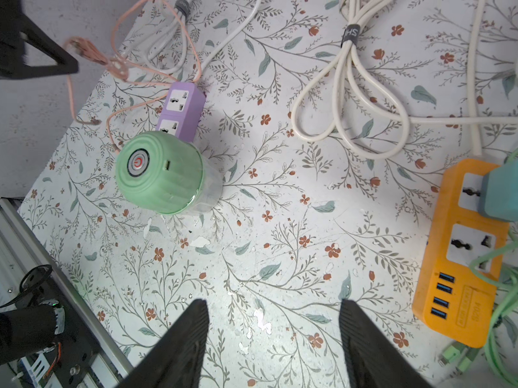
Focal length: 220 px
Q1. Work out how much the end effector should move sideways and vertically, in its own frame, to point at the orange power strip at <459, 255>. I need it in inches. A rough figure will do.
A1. right by 7 inches, down by 2 inches

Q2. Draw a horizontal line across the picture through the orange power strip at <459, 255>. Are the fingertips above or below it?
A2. below

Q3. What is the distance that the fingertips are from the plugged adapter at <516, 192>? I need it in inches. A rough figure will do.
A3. 8 inches

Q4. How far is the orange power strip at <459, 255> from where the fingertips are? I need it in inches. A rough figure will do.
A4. 8 inches

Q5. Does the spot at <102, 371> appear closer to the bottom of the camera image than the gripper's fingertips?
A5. yes

